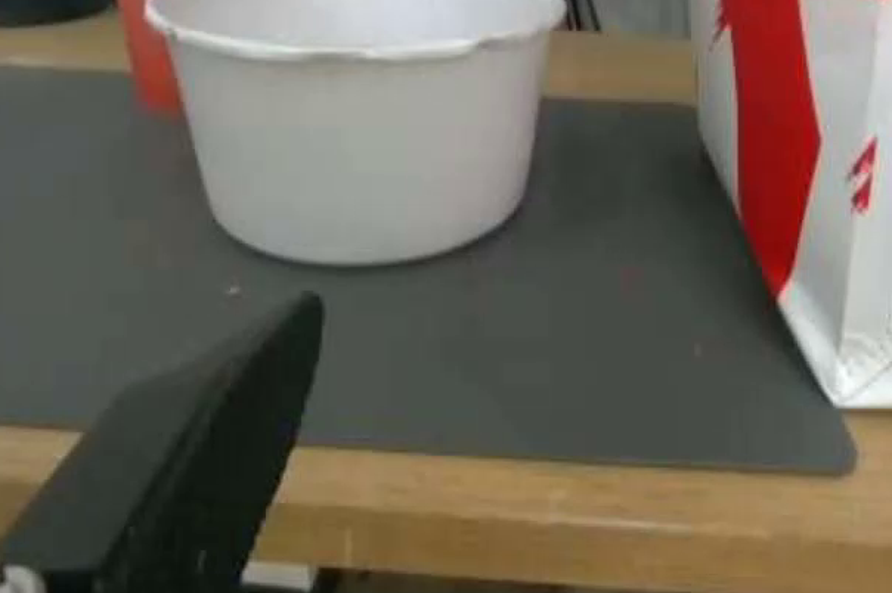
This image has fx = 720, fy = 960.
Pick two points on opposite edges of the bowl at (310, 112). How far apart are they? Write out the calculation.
Physical size ≈ 18.3 cm
Edges: (185, 112), (536, 112)
Apparent size = 536 - 185 = 351 px
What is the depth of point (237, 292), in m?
0.351
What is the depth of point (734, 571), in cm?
25.4
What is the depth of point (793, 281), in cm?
32.1
